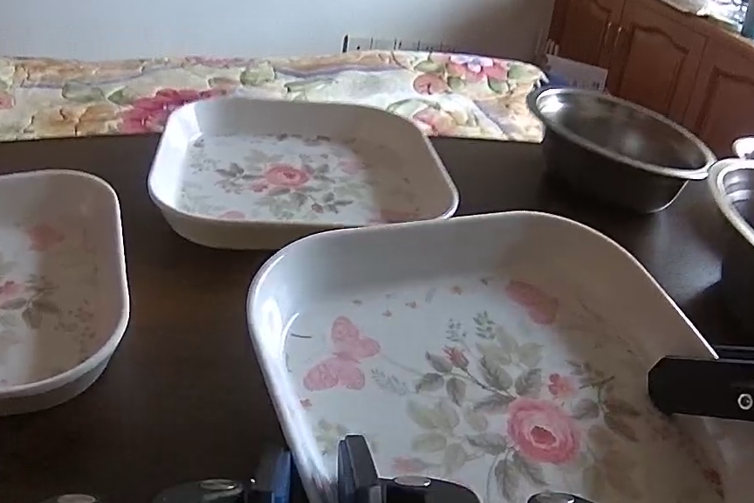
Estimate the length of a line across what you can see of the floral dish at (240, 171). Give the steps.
Physical span ≈ 14.6 cm
Edge pixels: (150, 172), (445, 172)
Apparent span = 445 - 150 = 295 px
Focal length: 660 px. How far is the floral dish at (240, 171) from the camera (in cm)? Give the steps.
Distance = focal length × physical span / apparent span = 660 × 14.6 / 295 = 32.7 cm
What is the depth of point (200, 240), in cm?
27.9
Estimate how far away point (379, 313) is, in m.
0.198
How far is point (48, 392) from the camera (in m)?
0.191
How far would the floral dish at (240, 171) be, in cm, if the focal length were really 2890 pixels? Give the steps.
Distance = focal length × physical span / apparent span = 2890 × 14.6 / 295 = 143.0 cm
